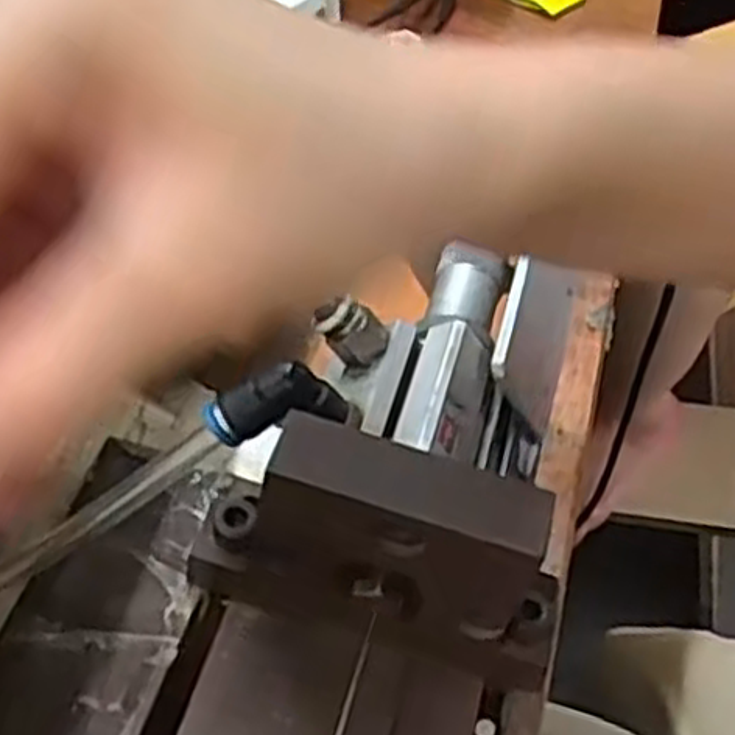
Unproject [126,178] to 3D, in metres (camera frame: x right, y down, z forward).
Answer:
(-0.035, -0.028, 0.156)

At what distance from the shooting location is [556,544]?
357 mm

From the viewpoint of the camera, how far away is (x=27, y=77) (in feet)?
0.49

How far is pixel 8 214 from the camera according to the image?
15.6 centimetres

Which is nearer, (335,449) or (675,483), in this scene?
(335,449)

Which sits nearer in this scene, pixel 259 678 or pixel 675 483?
pixel 259 678

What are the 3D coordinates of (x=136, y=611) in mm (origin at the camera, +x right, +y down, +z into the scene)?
(-64, 68, 306)

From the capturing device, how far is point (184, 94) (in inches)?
6.10

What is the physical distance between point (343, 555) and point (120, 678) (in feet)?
0.23

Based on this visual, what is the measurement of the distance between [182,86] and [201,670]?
19.1 cm

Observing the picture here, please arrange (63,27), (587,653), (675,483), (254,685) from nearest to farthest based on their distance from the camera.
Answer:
(63,27) → (254,685) → (587,653) → (675,483)

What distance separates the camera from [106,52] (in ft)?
0.49

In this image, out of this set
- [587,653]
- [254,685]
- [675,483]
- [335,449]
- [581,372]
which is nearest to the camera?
[335,449]

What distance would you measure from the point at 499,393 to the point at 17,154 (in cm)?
17.7

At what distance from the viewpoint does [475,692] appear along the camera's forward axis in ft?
1.01

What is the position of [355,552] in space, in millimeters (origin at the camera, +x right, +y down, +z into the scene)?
(-3, 47, 274)

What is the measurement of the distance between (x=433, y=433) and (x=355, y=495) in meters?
0.03

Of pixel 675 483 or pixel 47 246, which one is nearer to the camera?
pixel 47 246

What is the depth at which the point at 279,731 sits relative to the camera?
288mm

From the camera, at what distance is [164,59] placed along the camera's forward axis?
15.3 cm

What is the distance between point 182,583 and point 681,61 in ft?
0.64

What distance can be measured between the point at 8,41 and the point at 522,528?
0.16 m

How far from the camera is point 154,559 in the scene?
1.019 feet
